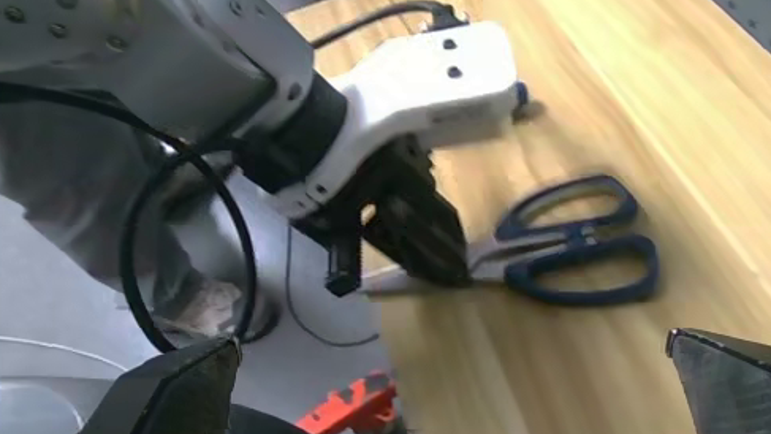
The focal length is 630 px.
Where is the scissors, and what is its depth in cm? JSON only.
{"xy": [521, 251], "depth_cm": 35.0}
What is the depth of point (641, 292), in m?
0.323
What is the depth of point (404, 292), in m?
0.358
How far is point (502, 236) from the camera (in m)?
0.357
